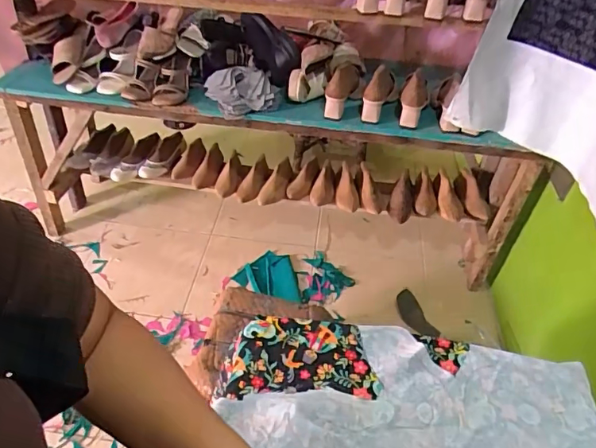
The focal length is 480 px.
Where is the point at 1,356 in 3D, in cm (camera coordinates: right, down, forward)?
(-15.7, 7.0, 24.9)

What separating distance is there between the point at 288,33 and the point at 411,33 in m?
0.367

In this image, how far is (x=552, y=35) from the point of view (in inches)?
43.42

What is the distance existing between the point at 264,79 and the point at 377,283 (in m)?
0.780

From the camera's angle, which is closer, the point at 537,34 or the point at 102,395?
the point at 102,395

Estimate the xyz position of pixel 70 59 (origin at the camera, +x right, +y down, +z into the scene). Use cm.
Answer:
(-63.0, -45.5, 131.2)

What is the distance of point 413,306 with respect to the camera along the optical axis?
1.562 meters

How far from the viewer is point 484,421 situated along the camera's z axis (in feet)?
1.957

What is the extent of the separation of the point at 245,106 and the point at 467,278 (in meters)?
0.939

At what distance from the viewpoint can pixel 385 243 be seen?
173.2cm

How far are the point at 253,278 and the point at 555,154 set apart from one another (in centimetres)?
96.8

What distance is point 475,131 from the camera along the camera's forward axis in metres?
1.210

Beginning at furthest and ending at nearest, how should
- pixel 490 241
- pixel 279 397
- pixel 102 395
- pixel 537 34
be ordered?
pixel 490 241
pixel 537 34
pixel 279 397
pixel 102 395

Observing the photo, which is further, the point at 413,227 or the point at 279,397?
the point at 413,227

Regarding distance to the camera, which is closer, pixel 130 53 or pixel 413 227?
pixel 130 53

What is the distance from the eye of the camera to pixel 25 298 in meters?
0.270

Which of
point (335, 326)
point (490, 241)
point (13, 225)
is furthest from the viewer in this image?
point (490, 241)

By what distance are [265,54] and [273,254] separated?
674 millimetres

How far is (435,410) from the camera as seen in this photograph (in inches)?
23.69

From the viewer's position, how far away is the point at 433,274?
1.660m

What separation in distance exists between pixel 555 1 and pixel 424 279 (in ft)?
2.925

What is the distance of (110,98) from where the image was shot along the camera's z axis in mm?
1304

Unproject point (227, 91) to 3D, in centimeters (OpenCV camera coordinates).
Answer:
(-18.4, -34.6, 124.6)
